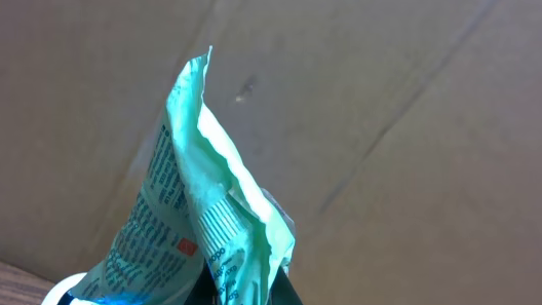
Say the depth of point (339, 128). I need it in mm. A rough figure will do.
241 mm
Which lies at a shorter distance from the camera: point (21, 81) or point (204, 223)?
point (204, 223)
i need the depth for point (31, 214)
I need it in mm. A rough figure will do.
262 mm
what is distance of point (59, 189) to the camera
I need it in mm. A rough figure will do.
254 mm
Looking at this photo, what's the depth of point (280, 178) in mm? A rough figure will do.
255 mm
Camera distance of point (117, 188) in mm? A rough figure will do.
254 mm
